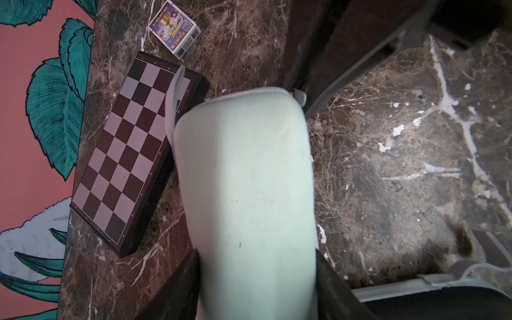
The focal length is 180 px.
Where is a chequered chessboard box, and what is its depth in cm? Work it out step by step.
Location: (130, 163)
Edges: (99, 234), (175, 64)
Size in pixels = sqrt((175 - 99)**2 + (234 - 64)**2) = 186 px
Physical size ~ 28.1 cm
Distance from the camera = focal length * physical size / size in pixels = 180 * 28.1 / 186 = 27.2 cm
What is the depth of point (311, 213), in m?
0.08
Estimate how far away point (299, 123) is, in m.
0.08
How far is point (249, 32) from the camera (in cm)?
28.6
